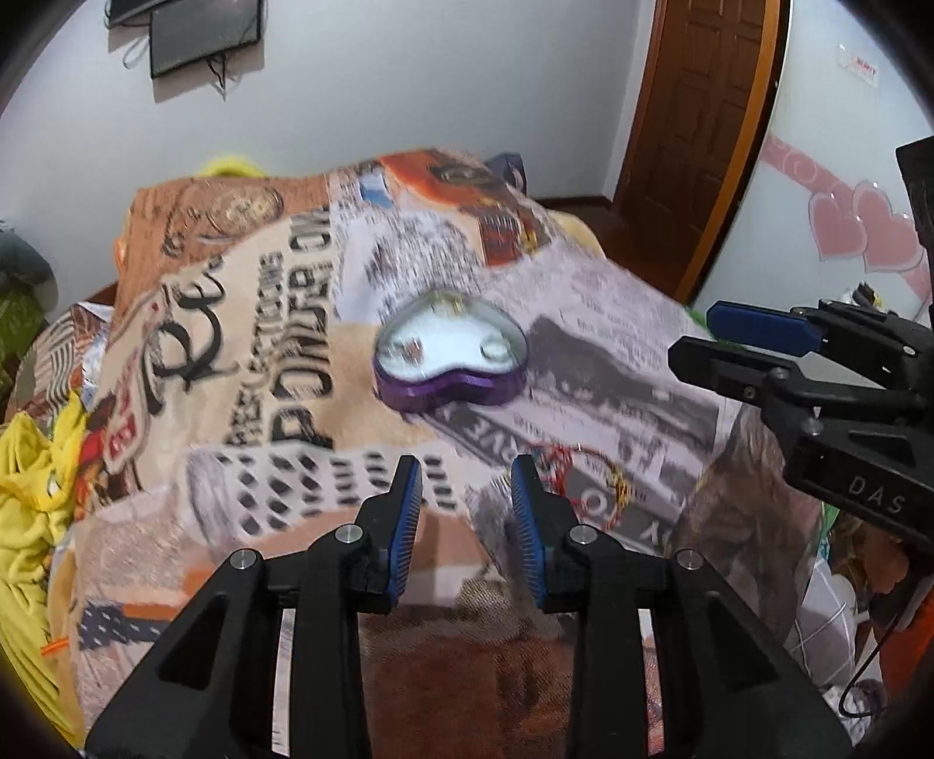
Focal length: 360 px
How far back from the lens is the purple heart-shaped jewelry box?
The camera sees the purple heart-shaped jewelry box at a depth of 23.3 centimetres.
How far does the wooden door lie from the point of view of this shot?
Relative to the camera, the wooden door sits at a depth of 119.0 centimetres.
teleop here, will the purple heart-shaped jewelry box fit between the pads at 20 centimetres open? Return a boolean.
True
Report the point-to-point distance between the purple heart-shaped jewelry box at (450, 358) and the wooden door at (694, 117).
The distance of the purple heart-shaped jewelry box from the wooden door is about 198.8 centimetres.
